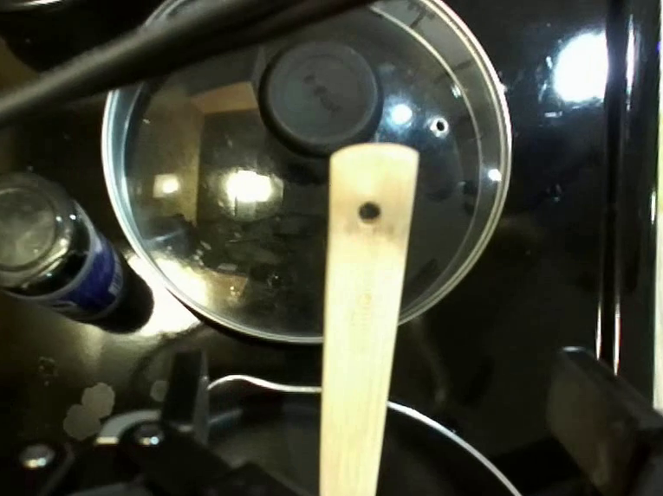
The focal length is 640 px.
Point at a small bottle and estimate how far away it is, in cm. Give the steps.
Position in the image: (35, 248)
Edge pixels: (34, 302), (76, 203)
Apparent span = √((76 − 34)² + (302 − 203)²) = 108 px
Physical span ≈ 4.1 cm
Distance = focal length × physical span / apparent span = 640 × 4.1 / 108 = 24.3 cm
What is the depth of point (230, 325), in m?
0.325
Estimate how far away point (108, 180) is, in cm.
31.4
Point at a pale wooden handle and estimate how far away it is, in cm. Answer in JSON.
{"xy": [373, 170], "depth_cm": 19.0}
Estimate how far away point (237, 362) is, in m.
0.340
